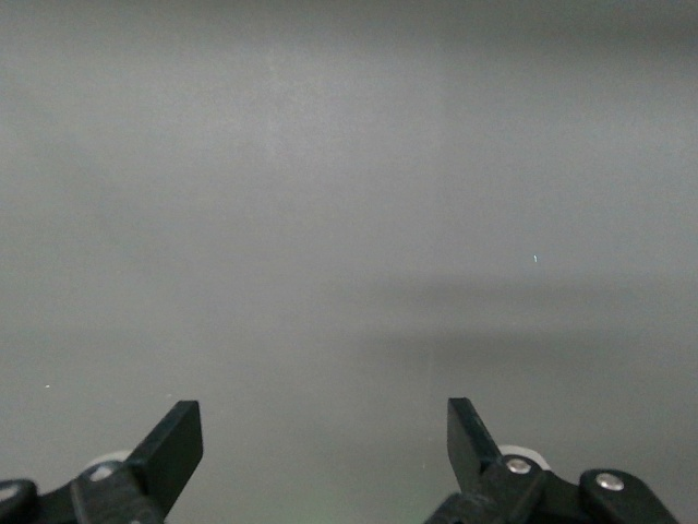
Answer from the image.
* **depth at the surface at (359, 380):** 59.4 cm
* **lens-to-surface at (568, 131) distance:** 51.3 cm
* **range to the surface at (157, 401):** 62.2 cm
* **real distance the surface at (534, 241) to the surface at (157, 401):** 57.7 cm
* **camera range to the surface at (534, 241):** 54.1 cm
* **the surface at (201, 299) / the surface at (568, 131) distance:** 52.4 cm
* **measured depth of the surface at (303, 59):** 51.6 cm
